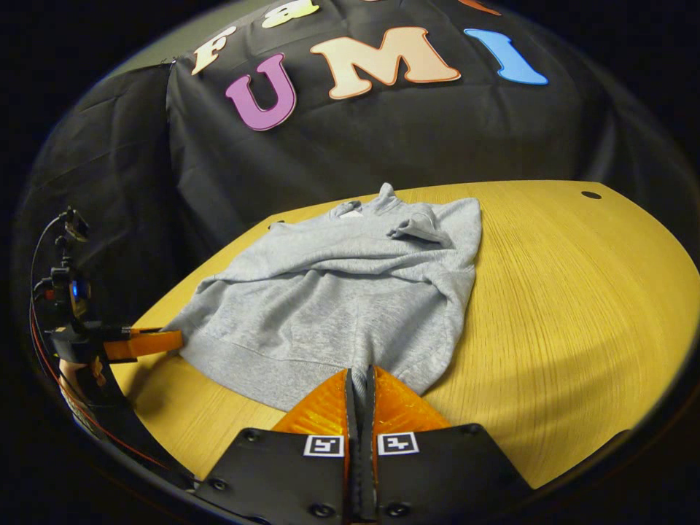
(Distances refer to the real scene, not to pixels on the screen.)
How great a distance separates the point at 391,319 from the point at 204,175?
1042 millimetres

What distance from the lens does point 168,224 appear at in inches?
30.08

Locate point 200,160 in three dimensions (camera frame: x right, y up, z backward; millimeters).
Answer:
(-652, 506, -762)

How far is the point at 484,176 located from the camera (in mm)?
528

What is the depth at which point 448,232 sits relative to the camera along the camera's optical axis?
31.2cm

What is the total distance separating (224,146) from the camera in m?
0.699

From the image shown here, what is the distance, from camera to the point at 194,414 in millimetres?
139

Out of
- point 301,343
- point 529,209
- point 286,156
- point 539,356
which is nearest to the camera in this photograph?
point 539,356

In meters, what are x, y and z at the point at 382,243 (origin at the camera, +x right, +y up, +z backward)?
(0.039, 0.026, -0.281)

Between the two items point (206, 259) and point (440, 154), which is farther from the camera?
point (206, 259)

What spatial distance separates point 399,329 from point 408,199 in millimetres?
448

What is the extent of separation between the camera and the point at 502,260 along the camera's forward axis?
23.5 cm

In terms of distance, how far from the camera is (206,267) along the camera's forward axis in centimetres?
54.4

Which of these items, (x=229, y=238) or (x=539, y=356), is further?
(x=229, y=238)

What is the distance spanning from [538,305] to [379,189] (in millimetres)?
583

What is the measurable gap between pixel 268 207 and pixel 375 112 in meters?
0.530

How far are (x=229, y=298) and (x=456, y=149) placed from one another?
643 mm

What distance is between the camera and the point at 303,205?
770mm

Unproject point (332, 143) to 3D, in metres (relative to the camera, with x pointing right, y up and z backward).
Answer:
(-0.054, 0.398, -0.605)

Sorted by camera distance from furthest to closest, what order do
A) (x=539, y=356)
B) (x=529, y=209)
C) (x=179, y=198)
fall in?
(x=179, y=198), (x=529, y=209), (x=539, y=356)

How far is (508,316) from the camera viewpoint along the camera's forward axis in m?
0.166

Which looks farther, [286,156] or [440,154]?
[286,156]

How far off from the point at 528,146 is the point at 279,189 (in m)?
0.807
